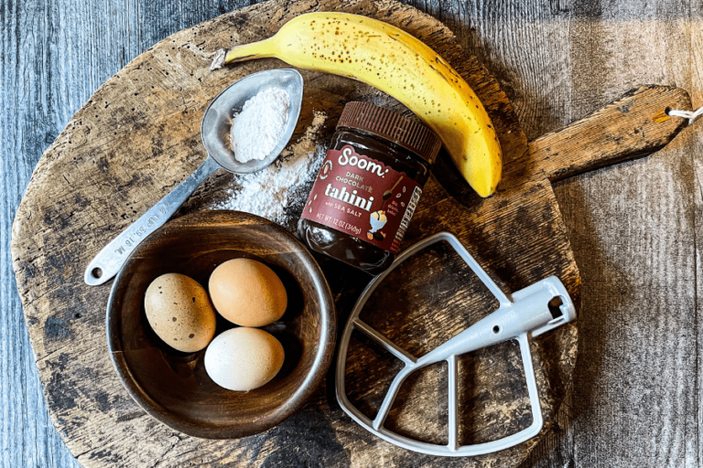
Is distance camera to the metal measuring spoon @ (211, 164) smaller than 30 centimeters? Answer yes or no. no
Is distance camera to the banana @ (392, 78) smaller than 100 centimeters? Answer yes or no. yes
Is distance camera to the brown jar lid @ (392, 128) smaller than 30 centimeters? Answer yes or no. no
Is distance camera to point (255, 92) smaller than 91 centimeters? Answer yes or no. yes
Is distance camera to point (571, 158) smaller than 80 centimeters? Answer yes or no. yes
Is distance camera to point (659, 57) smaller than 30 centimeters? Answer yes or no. no
